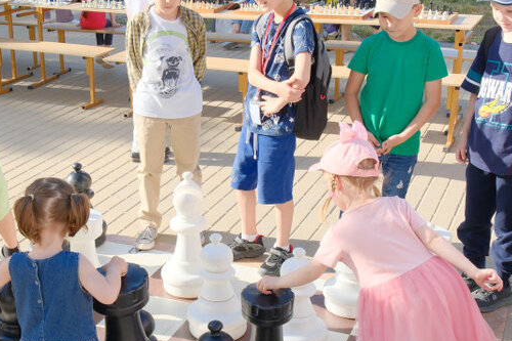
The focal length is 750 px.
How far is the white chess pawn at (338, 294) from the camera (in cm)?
349.2
